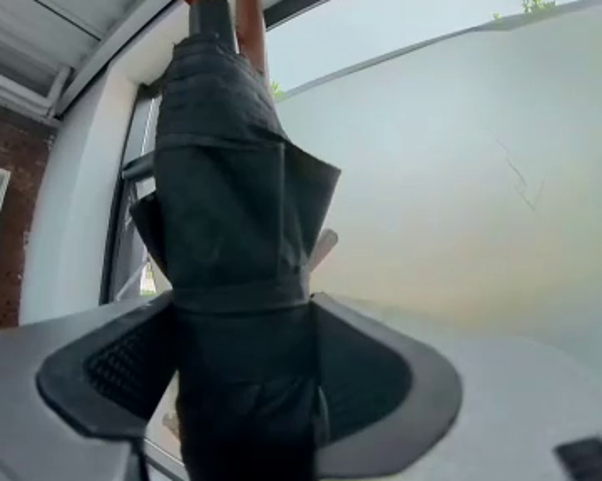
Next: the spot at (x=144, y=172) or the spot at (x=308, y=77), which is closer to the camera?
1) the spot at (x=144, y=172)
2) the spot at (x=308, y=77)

2

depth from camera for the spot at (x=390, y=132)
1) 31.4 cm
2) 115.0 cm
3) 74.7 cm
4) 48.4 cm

3

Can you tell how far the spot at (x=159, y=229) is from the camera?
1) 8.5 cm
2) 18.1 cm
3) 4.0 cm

1

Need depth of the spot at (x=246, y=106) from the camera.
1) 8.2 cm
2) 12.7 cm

1

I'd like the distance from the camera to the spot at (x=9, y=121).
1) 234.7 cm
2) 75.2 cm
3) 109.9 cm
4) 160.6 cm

3

